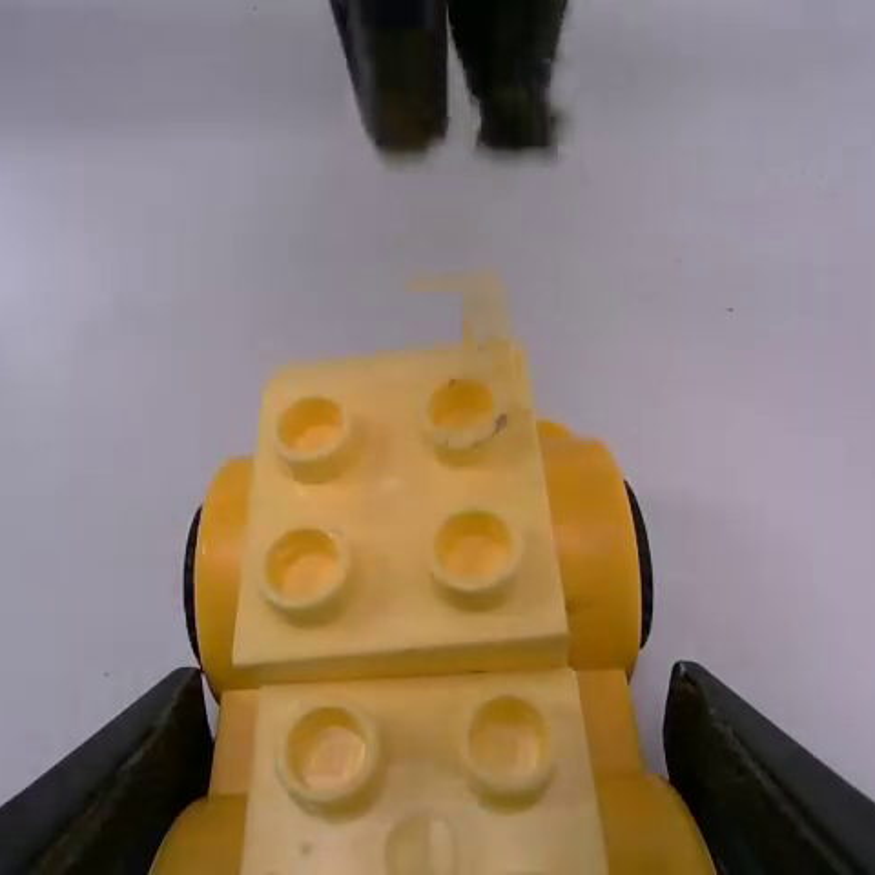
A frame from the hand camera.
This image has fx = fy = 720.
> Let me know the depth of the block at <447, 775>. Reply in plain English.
Looks like 64 mm.
